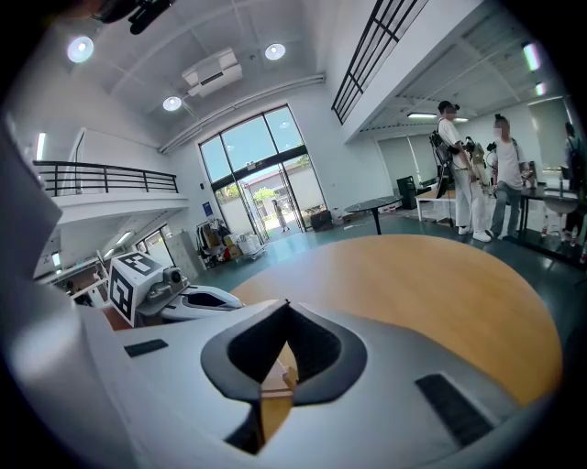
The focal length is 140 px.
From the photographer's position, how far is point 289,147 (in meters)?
3.72

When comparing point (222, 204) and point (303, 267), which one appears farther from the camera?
point (222, 204)

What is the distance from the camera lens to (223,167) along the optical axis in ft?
12.76

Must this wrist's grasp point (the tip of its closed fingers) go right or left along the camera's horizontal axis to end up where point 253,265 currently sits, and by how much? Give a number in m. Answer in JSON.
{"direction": "left", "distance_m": 0.846}

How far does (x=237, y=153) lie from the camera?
3805 mm

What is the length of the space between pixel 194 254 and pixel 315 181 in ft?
15.04

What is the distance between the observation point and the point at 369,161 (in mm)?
3536

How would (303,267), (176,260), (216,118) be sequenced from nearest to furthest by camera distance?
(303,267) < (216,118) < (176,260)

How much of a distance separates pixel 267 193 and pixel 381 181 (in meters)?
3.60

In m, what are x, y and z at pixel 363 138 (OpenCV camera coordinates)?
(2.191, -2.896, 3.377)

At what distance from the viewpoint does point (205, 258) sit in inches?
158.11

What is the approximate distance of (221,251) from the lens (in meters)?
3.86

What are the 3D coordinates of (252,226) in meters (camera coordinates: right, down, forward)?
(-1.200, -0.259, 4.264)

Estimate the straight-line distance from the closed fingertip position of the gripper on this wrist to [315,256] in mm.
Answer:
499

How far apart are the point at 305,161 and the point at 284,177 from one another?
79.2cm

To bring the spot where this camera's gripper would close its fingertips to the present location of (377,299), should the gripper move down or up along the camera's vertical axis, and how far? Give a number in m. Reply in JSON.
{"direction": "down", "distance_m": 0.086}

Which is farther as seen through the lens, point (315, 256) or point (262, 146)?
point (262, 146)

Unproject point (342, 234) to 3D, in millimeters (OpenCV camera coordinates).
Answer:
(1155, -19, 2966)

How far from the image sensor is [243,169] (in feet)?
12.78

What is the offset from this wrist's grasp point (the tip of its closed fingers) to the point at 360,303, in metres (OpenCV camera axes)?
(0.161, 0.098, 0.159)

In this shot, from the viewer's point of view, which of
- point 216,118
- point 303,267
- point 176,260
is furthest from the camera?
point 176,260

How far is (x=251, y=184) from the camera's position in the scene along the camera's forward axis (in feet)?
14.00

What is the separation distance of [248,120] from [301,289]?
5.10 meters

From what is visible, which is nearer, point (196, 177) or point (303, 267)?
point (303, 267)

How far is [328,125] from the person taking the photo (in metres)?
3.35

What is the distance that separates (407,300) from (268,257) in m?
3.13

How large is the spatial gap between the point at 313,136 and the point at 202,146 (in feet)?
11.98
